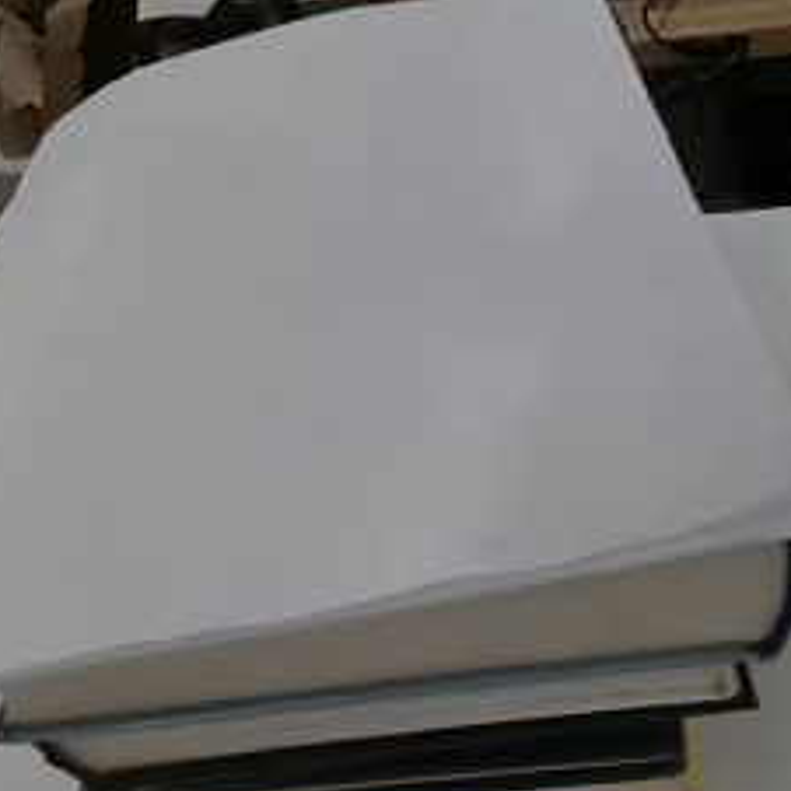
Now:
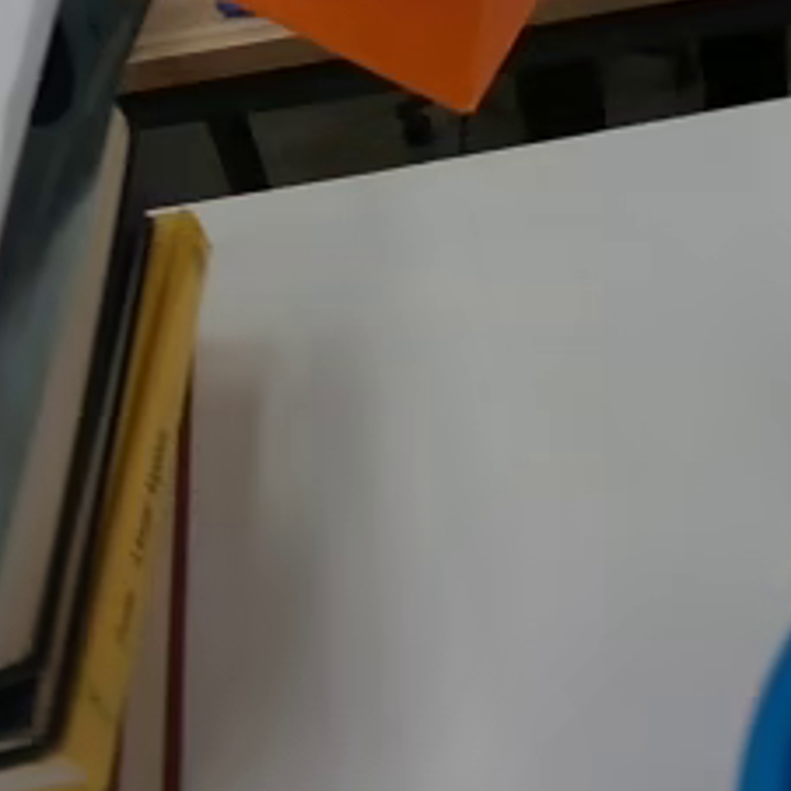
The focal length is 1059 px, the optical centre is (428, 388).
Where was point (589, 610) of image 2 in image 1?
out of view
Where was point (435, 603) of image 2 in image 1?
out of view
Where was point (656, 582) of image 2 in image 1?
out of view
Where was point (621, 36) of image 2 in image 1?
out of view
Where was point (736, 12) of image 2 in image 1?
out of view
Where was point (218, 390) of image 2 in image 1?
hidden
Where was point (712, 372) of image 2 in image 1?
out of view
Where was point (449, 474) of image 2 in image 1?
out of view
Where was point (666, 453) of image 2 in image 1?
out of view
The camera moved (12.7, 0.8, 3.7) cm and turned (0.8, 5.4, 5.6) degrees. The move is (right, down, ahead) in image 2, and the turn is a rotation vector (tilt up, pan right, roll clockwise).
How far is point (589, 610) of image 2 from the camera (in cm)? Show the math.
Same point in image 1: out of view, so can't triangulate
Depth by eye ≈ 31.2 cm
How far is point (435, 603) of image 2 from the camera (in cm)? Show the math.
Same point in image 1: out of view, so can't triangulate
Depth by eye ≈ 32.6 cm
